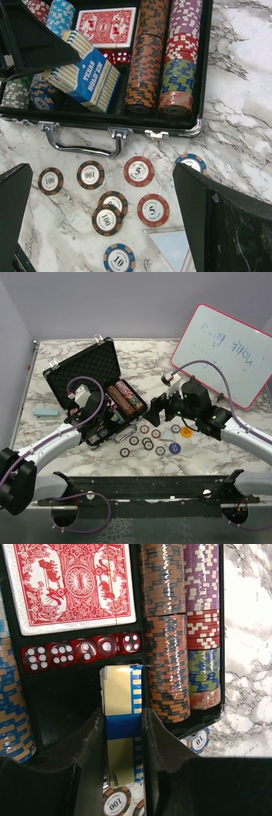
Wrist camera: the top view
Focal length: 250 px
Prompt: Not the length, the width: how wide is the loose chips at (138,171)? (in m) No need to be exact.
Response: Close to 0.04 meters.

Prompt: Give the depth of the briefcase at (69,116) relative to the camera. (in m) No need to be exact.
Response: Close to 0.33 meters.

